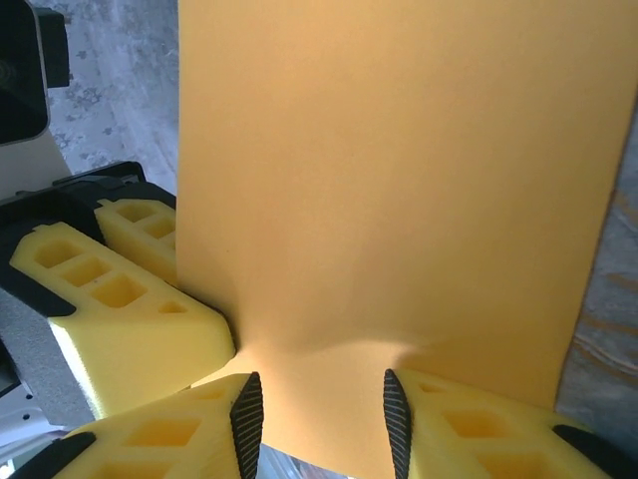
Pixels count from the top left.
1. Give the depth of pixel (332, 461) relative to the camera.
10 centimetres
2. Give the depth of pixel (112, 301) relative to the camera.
10 centimetres
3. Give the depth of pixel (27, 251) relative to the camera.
10 centimetres
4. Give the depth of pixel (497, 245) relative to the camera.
6 centimetres
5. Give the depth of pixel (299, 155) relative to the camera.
8 centimetres
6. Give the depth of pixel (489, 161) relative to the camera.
6 centimetres
